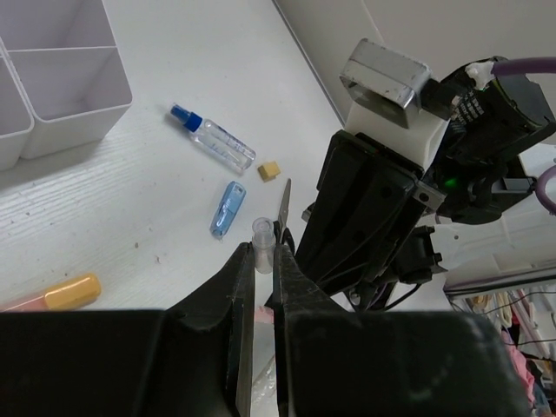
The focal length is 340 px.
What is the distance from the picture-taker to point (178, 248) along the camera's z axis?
0.39 m

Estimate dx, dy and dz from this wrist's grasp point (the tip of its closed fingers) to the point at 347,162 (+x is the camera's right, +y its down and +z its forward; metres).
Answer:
(0.047, -0.047, 0.057)

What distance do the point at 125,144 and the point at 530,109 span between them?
0.38m

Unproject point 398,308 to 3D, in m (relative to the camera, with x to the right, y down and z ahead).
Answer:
(0.234, 0.189, 0.672)

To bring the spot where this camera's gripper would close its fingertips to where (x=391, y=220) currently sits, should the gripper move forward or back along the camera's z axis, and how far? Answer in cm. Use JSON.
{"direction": "forward", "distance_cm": 6.3}

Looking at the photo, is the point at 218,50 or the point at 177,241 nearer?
the point at 177,241

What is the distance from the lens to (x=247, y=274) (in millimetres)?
106

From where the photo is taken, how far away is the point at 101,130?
0.34 metres

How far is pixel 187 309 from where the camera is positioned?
0.08 m

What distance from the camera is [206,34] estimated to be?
21.71 inches

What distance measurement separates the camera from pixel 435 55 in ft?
2.28

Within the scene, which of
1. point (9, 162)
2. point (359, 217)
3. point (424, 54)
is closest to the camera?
point (359, 217)

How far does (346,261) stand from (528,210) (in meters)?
0.34

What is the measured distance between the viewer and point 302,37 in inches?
32.14

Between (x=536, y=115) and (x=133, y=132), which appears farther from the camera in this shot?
(x=133, y=132)

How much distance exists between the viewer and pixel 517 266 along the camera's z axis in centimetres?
78.2

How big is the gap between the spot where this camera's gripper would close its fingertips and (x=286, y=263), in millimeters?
36

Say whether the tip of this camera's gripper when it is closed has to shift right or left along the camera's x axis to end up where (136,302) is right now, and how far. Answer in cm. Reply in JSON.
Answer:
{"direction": "left", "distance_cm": 13.7}

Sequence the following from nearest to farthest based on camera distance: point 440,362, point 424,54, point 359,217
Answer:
point 440,362 → point 359,217 → point 424,54

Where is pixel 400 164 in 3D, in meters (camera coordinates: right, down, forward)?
(0.073, -0.030, 0.206)

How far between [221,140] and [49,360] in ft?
1.47

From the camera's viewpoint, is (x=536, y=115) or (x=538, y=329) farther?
(x=538, y=329)

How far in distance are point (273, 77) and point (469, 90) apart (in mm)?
527

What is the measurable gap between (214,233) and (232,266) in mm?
322

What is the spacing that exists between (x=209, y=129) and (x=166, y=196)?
0.11 metres

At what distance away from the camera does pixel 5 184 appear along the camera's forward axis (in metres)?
0.29

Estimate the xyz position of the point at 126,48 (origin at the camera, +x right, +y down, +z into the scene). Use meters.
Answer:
(-0.197, -0.212, 0.432)
